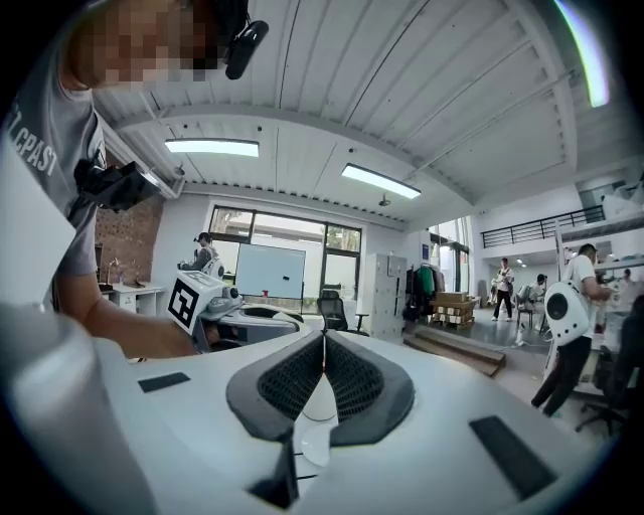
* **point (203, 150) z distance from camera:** 1.27 metres
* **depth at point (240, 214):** 3.06 metres
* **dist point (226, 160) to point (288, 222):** 1.76 metres
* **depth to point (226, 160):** 1.94 metres
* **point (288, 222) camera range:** 3.35 metres
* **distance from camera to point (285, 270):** 2.66 metres
